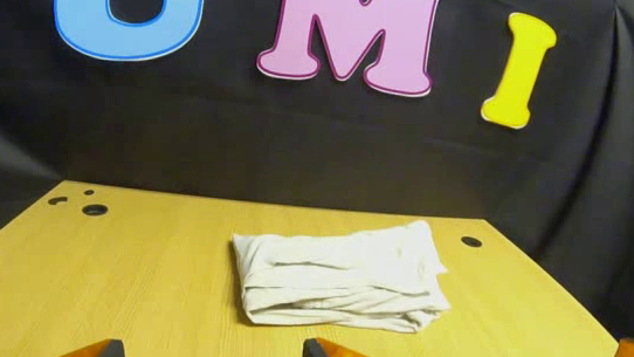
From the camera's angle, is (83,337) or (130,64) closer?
(83,337)

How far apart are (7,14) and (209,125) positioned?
0.503 meters

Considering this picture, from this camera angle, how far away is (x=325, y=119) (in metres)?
0.722

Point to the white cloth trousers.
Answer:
(340, 279)

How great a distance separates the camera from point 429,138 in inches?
30.62

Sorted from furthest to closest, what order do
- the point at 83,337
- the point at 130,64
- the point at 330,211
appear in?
the point at 330,211 > the point at 130,64 > the point at 83,337

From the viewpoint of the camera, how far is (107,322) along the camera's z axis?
400mm

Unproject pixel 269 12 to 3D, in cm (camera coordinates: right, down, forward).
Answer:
(-6.7, -33.1, 59.7)

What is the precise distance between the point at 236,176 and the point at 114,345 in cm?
66.4

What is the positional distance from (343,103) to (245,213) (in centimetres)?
32.8

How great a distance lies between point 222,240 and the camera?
0.664 metres

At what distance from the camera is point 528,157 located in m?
0.848

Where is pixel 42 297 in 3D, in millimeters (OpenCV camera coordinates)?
(-374, 199, 397)

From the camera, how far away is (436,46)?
675mm

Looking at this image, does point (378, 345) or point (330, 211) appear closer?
point (378, 345)

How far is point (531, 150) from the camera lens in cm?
83.8

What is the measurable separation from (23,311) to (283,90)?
1.981 feet

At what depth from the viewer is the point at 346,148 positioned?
0.764 m
